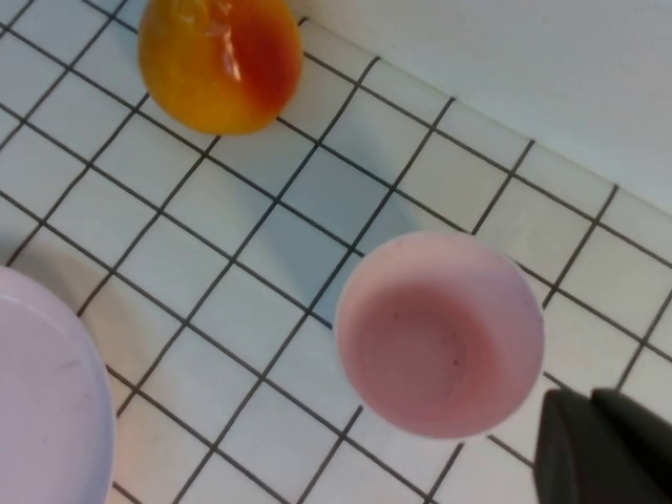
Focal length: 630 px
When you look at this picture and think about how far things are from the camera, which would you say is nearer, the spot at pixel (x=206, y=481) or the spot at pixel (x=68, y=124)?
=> spot at pixel (x=206, y=481)
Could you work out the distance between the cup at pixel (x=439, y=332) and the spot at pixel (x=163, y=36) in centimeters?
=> 21
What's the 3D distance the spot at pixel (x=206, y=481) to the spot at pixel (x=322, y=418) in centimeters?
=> 7
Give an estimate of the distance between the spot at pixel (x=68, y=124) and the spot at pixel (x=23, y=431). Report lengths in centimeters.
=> 18
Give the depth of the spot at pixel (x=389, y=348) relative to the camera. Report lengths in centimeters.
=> 35
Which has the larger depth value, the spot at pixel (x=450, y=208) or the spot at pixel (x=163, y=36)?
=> spot at pixel (x=450, y=208)
